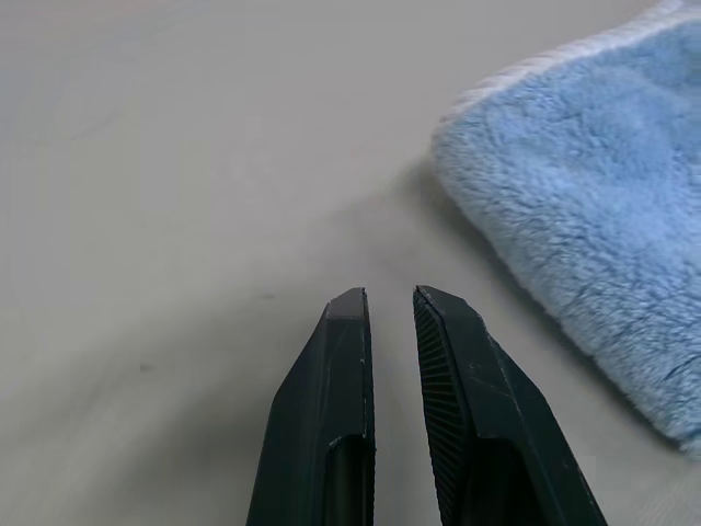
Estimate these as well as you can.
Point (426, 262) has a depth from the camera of 138 mm.
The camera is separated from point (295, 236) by 154 mm.
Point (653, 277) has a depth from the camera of 103 mm.
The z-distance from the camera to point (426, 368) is 82 mm.
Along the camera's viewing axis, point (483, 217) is 122 mm out.
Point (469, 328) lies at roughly 75 mm from the camera.
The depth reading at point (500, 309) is 122 mm.
